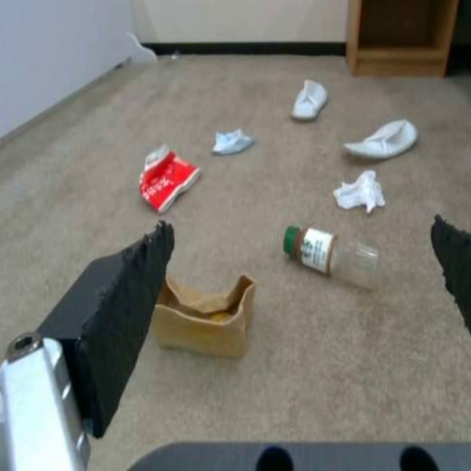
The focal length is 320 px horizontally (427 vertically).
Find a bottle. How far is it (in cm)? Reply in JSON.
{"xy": [320, 250], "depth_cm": 53.6}
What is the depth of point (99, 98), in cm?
123.9
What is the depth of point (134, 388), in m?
0.425
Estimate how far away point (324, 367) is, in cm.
43.9
